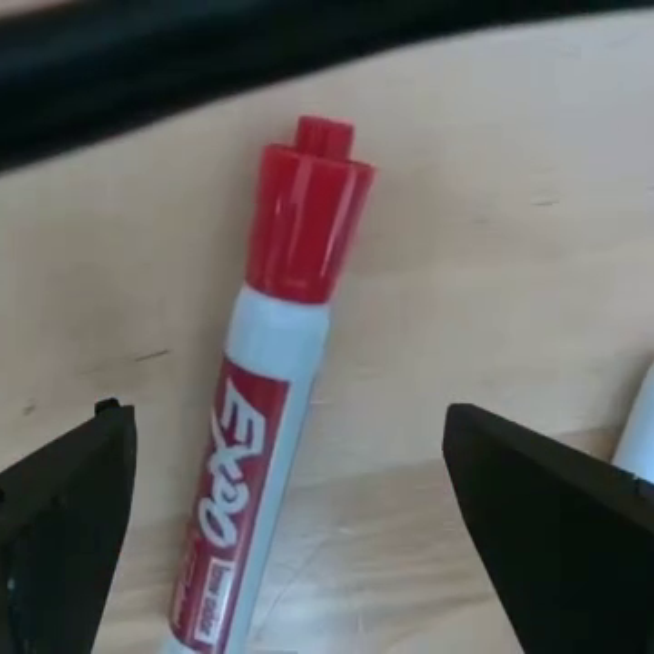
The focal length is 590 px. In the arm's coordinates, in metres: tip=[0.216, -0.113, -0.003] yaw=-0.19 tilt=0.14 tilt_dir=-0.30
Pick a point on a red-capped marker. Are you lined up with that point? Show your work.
Red-capped marker: pixel (262, 409)
Where the gripper would land: (298, 435)
Gap right in the image ≈ -0.008 m
Gap up in the image ≈ 0.009 m
Image right, in the arm's axes = (cos(yaw), sin(yaw)) = (cos(-0.19), sin(-0.19)) = (0.982, -0.189)
Image up, in the arm's axes = (-sin(yaw), cos(yaw)) = (0.189, 0.982)
Move = gap right × image right + gap up × image up = -0.008 × (0.982, -0.189) + 0.009 × (0.189, 0.982) = (-0.006, 0.010) m
New position = tip + move = (0.216, -0.113) + (-0.006, 0.010) = (0.210, -0.103) m
Length of the move = √((-0.006)² + 0.010²) = 0.012 m
Lined up (within 0.02 m)? 0.012 < 0.02, so yes
